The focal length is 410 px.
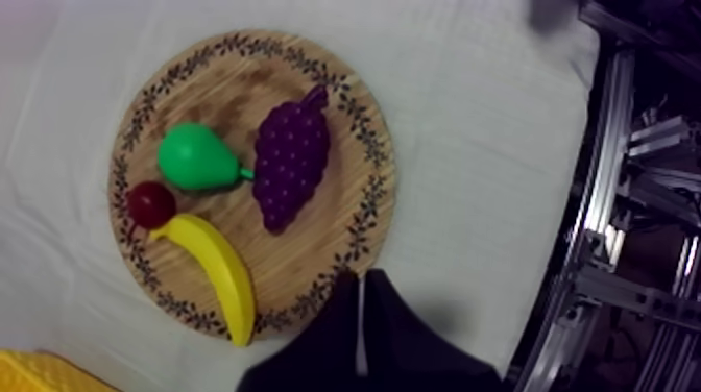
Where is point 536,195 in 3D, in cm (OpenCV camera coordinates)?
(18.7, -0.4, 37.6)

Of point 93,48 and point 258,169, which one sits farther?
point 93,48

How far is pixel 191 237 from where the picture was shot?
37.2 centimetres

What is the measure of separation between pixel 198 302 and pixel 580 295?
0.385 meters

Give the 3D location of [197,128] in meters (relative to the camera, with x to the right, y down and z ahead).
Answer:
(-0.146, -0.068, 0.364)

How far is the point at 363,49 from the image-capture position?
0.404 metres

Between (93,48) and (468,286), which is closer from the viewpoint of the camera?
(468,286)

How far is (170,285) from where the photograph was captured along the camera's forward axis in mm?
401

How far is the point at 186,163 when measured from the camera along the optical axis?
35.4 centimetres

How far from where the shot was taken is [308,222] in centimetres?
39.7

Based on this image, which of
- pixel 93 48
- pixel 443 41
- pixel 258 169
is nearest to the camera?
pixel 258 169

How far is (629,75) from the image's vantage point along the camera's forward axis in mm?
369

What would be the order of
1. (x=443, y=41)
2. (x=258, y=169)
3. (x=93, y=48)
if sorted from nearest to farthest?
(x=258, y=169)
(x=443, y=41)
(x=93, y=48)

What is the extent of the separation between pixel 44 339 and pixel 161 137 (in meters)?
0.348

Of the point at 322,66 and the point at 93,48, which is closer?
the point at 322,66

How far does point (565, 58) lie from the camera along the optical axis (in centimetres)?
38.2

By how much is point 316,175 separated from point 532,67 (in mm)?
257

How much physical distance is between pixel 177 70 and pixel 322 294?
0.297 m

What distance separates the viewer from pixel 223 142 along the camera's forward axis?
41.2 centimetres

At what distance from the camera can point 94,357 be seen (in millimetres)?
414

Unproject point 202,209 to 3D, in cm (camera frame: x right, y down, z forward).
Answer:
(-15.6, 1.1, 40.9)

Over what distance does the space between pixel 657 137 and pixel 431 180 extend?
0.258 metres

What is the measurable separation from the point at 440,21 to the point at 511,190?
7.66 inches
